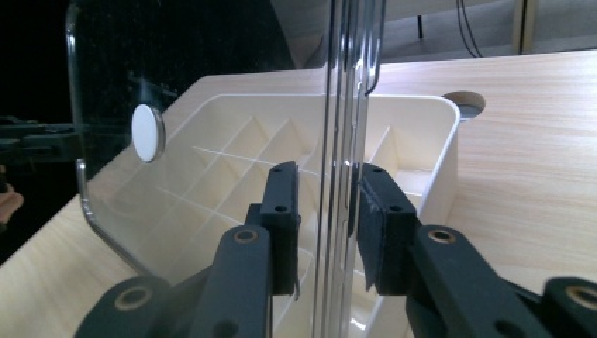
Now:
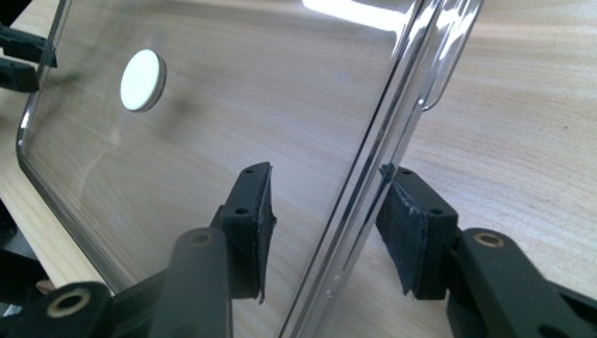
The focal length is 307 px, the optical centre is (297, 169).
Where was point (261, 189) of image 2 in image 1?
on the gripper
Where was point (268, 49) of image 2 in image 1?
out of view
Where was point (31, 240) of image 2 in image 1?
out of view
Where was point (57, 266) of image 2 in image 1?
out of view
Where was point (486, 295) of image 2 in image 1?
on the gripper
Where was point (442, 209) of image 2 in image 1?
on the gripper
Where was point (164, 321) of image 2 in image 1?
on the gripper
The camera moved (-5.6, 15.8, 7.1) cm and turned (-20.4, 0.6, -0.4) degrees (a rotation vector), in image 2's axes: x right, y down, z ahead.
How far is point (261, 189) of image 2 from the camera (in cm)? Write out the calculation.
In image 1: it moves with the camera, so can't triangulate
Estimated depth ≈ 8.8 cm
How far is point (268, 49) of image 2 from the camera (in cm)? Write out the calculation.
In image 1: out of view, so can't triangulate
Estimated depth ≈ 18.5 cm
